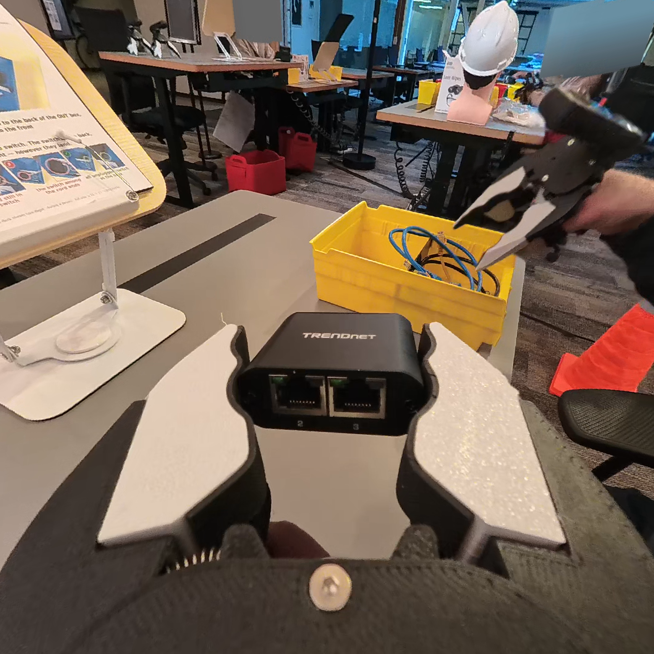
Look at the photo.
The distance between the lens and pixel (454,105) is 5.2 feet.
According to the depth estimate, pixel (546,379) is 4.7 feet from the camera.
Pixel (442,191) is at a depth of 6.0 feet.
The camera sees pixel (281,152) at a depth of 11.7 feet.
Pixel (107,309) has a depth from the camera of 1.7 feet.
